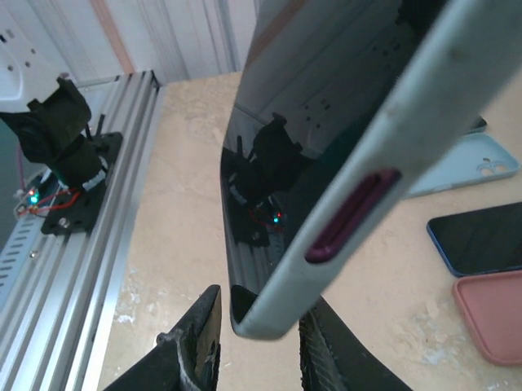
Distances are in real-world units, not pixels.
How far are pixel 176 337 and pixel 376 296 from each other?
0.283m

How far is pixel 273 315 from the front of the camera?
6.9 centimetres

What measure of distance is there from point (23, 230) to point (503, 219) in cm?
58.9

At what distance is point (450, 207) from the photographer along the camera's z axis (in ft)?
1.193

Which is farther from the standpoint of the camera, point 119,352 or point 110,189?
point 110,189

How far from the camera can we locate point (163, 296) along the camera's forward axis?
343 millimetres

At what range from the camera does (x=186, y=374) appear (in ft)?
0.205

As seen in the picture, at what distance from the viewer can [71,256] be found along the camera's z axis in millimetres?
398

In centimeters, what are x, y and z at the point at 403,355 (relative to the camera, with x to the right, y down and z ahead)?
(12.5, 14.0, 27.6)

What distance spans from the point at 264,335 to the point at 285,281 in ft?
0.068

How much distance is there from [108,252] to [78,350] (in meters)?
0.111

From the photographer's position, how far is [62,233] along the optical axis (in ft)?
1.378

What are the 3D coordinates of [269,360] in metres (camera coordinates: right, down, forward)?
(0.010, 0.150, 0.288)

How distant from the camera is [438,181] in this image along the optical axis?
38.5 cm

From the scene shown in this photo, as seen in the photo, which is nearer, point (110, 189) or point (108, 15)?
point (110, 189)

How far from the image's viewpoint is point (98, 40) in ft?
2.102
